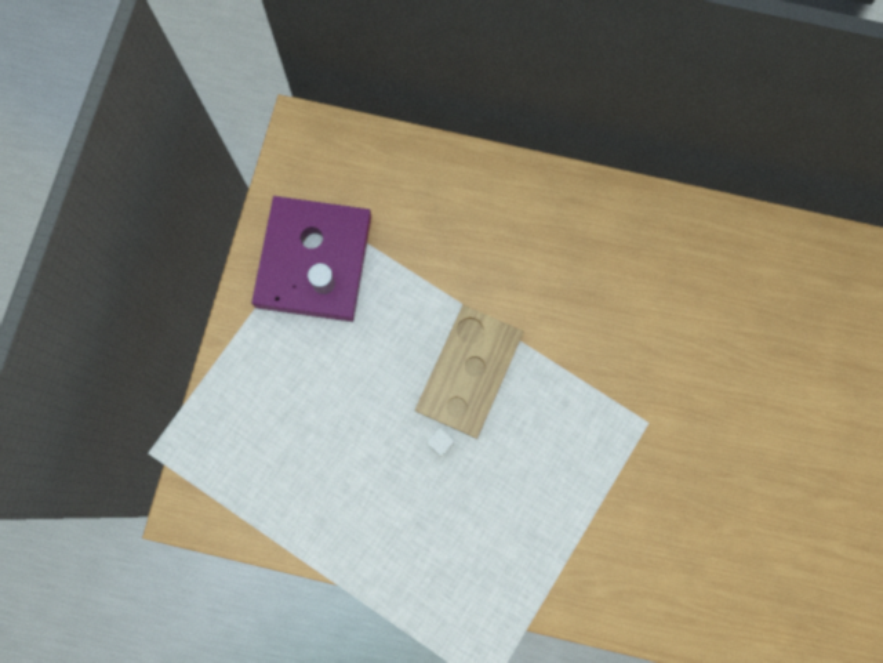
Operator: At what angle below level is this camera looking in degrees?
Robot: 77 deg
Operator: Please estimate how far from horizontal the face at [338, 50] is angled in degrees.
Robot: 90 deg
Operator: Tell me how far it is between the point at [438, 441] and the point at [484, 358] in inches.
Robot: 5 inches
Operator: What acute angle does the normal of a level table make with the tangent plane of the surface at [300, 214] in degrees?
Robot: 90 deg
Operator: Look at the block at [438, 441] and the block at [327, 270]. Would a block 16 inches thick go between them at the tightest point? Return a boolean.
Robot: false
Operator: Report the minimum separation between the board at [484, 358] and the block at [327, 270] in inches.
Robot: 5 inches
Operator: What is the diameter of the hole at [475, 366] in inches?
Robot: 1 inch
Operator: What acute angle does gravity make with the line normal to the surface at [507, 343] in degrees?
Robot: 0 deg
